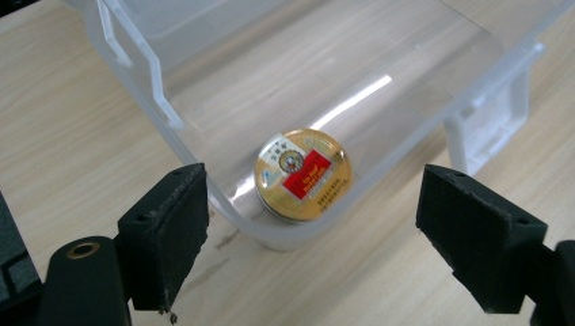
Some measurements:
Operator: How wide does the round tin located at <303, 174> measure? Use a full sentence.
Robot: The real-world width of the round tin located at <303, 174> is close to 0.070 m.
Operator: i need the depth for the round tin located at <303, 174>
Use a full sentence.
Robot: The camera depth at the round tin located at <303, 174> is 0.215 m.
Operator: If I'm looking through this camera, how far away is the box located at <434, 68>? Use a full sentence.
Robot: Measured from the camera, the box located at <434, 68> is 0.281 m away.
